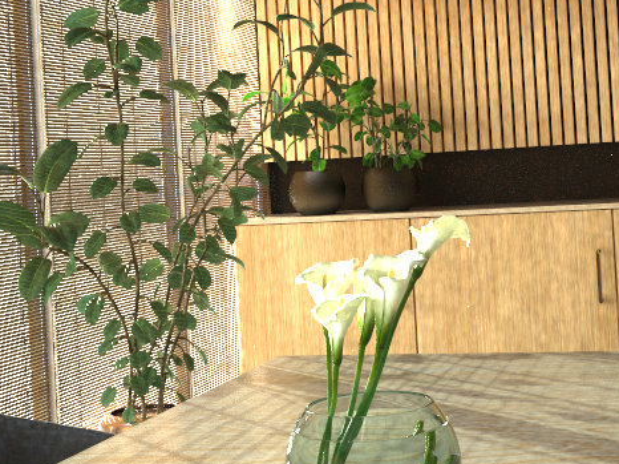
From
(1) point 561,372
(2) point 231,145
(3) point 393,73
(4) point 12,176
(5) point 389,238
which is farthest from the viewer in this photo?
(3) point 393,73

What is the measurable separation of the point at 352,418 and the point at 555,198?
20.1 ft

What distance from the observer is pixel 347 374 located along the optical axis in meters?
3.68

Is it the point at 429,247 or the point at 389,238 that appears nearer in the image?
the point at 429,247

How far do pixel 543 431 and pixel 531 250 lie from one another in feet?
14.4

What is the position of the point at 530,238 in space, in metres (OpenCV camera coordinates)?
(1.33, 0.04, 7.05)

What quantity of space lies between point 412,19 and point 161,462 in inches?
219

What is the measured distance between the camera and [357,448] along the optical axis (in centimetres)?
186

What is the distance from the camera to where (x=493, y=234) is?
7.12 meters

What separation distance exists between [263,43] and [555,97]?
81.3 inches

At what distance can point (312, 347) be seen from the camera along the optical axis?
24.7 ft

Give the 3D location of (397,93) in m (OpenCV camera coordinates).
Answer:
(0.59, -0.93, 7.87)

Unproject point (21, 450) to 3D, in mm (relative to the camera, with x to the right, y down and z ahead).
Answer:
(-833, 630, 3557)

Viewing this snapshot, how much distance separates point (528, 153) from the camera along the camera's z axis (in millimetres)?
7815

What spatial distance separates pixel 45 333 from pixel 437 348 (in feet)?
8.71

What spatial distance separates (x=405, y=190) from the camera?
24.5 feet

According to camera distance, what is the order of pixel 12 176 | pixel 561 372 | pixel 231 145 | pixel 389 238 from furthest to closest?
pixel 389 238 > pixel 231 145 > pixel 12 176 > pixel 561 372

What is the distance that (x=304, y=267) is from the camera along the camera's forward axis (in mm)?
7524

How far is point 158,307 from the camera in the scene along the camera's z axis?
5.61 m

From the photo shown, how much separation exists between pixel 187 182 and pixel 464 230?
480 centimetres

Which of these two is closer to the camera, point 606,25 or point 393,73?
point 606,25

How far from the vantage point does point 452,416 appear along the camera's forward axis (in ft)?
9.74

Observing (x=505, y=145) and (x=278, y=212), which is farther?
(x=278, y=212)
